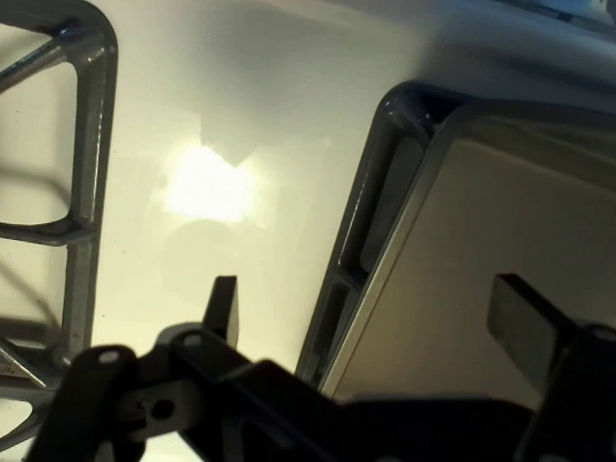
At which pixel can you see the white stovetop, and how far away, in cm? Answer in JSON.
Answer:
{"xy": [276, 269], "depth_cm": 30.2}

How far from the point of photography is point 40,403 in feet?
0.99

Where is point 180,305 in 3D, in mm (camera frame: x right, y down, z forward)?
(-83, 49, 302)

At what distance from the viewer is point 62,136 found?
27.0 cm

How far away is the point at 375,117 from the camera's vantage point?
0.900 ft

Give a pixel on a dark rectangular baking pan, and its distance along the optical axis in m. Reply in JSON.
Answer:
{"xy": [545, 212], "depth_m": 0.268}

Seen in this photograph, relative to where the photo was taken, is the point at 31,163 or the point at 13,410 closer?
the point at 31,163

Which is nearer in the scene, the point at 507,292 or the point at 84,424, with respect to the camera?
the point at 84,424

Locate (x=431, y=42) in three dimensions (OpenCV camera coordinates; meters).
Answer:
(0.067, -0.103, 0.261)

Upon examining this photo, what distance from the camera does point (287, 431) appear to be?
8.0 cm

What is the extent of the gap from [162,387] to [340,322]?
0.22m

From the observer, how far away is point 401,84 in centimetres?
26.9

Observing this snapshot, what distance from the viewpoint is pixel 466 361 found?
301 millimetres

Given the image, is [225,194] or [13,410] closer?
[225,194]

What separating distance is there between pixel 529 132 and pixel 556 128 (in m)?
0.01

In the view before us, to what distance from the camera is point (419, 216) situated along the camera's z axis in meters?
0.26

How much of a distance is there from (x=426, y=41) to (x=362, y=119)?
52mm

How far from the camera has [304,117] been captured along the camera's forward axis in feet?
0.88

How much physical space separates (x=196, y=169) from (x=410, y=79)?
0.13 m
